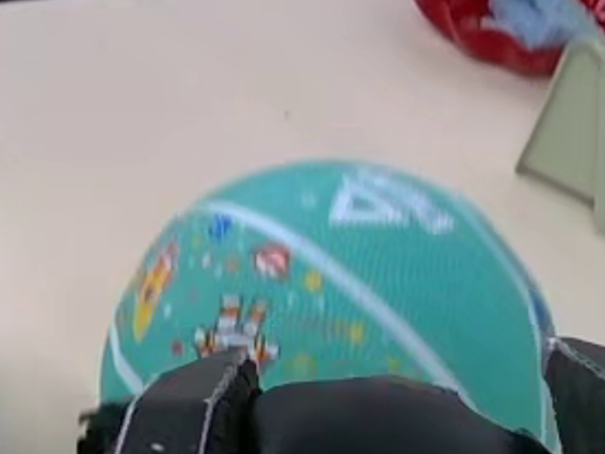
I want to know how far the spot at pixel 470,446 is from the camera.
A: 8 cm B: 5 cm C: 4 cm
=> A
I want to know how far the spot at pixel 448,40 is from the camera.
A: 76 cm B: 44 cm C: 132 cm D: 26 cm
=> A
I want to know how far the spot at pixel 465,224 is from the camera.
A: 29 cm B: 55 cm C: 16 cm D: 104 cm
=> A
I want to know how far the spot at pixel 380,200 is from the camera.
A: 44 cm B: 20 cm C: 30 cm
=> C
